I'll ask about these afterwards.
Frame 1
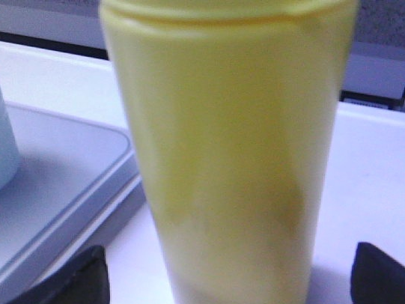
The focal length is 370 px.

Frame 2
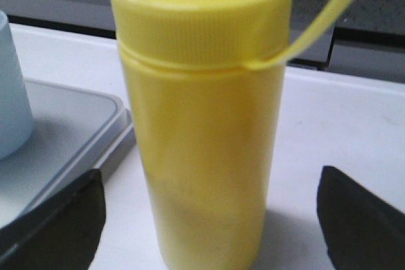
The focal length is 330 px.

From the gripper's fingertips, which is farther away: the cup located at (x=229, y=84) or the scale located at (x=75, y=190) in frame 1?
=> scale
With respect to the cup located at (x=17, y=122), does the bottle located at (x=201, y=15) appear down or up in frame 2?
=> up
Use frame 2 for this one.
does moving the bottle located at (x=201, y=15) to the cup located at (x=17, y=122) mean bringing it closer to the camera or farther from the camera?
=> farther
